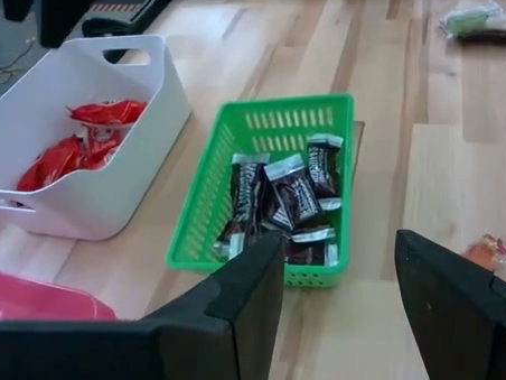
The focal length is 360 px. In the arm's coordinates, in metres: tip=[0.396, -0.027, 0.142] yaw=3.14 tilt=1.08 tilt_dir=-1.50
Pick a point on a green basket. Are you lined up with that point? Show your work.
Green basket: pixel (268, 126)
Where the gripper would land, going straight down: (358, 371)
Error right in the image ≈ -0.058 m
Error up in the image ≈ 0.187 m
Image right, in the arm's axes = (cos(yaw), sin(yaw)) = (cos(3.14), sin(3.14)) = (-1.000, 0.002)
Image up, in the arm's axes = (-sin(yaw), cos(yaw)) = (-0.002, -1.000)
Move = error right · image right + error up · image up = -0.058 · (-1.000, 0.002) + 0.187 · (-0.002, -1.000) = (0.058, -0.187) m
Goal = tip + move = (0.396, -0.027) + (0.058, -0.187) = (0.454, -0.214) m
Distance to move = √(0.058² + (-0.187)²) = 0.196 m
Lined up (within 0.02 m)? 0.196 ≥ 0.02, so no
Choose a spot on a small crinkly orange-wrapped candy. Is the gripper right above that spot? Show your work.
Small crinkly orange-wrapped candy: pixel (487, 252)
Where the gripper would land, going straight down: (358, 371)
Error right in the image ≈ 0.090 m
Error up in the image ≈ 0.062 m
Image right, in the arm's axes = (cos(yaw), sin(yaw)) = (cos(3.14), sin(3.14)) = (-1.000, 0.002)
Image up, in the arm's axes = (-sin(yaw), cos(yaw)) = (-0.002, -1.000)
Move = error right · image right + error up · image up = 0.090 · (-1.000, 0.002) + 0.062 · (-0.002, -1.000) = (-0.090, -0.062) m
Goal = tip + move = (0.396, -0.027) + (-0.090, -0.062) = (0.306, -0.089) m
Distance to move = √((-0.090)² + (-0.062)²) = 0.109 m
Lined up (within 0.02 m)? 0.109 ≥ 0.02, so no
